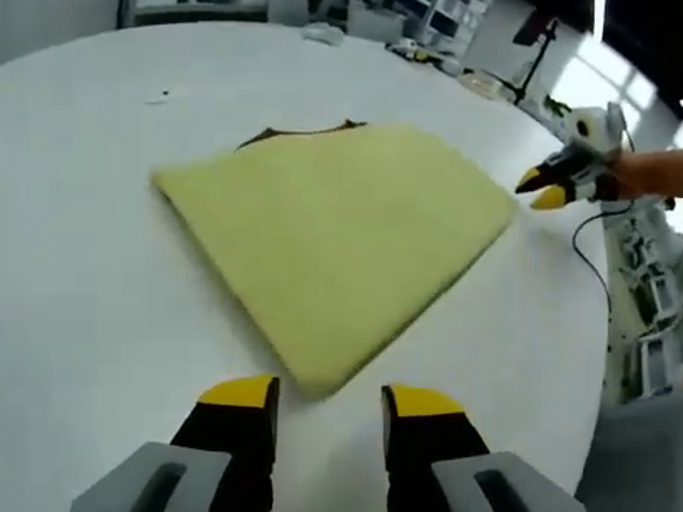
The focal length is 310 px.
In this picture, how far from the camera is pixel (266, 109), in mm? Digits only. 334
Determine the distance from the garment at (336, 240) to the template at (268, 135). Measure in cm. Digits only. 14.6
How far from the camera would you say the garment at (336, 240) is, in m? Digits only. 0.221
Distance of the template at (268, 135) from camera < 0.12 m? No.
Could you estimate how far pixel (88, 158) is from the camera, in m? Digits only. 0.193
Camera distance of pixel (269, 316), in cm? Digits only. 16.5
